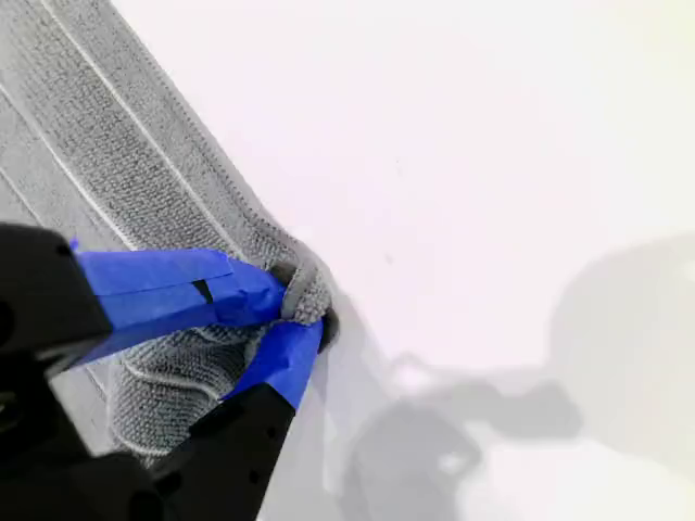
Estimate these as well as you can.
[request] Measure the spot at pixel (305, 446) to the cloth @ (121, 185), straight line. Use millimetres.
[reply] 108 mm
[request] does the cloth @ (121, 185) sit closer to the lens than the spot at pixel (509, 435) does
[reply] No
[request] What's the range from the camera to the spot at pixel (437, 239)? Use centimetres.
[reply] 13.6 cm
